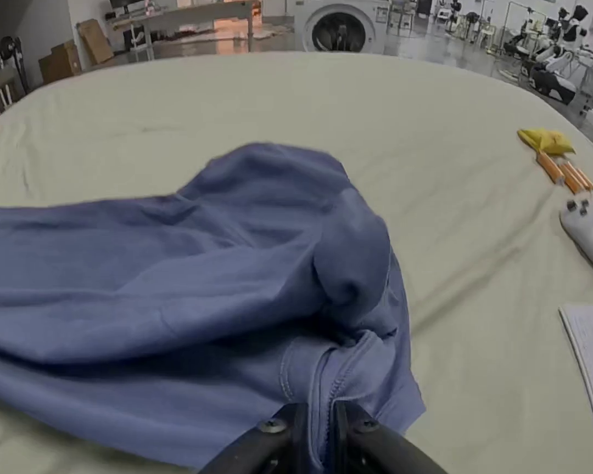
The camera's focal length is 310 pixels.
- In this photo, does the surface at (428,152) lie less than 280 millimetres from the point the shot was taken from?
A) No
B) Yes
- A) No
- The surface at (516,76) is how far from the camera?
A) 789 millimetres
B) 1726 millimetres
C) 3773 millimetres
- C) 3773 millimetres
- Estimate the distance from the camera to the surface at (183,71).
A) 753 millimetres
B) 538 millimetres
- A) 753 millimetres
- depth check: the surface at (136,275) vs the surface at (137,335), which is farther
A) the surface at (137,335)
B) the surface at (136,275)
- B) the surface at (136,275)
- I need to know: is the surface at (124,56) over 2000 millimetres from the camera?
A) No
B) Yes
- B) Yes
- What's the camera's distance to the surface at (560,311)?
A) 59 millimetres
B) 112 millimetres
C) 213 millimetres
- C) 213 millimetres
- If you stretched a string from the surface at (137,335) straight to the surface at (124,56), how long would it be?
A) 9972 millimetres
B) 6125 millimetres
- B) 6125 millimetres
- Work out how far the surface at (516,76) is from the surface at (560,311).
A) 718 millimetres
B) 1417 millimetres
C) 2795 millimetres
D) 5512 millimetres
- D) 5512 millimetres
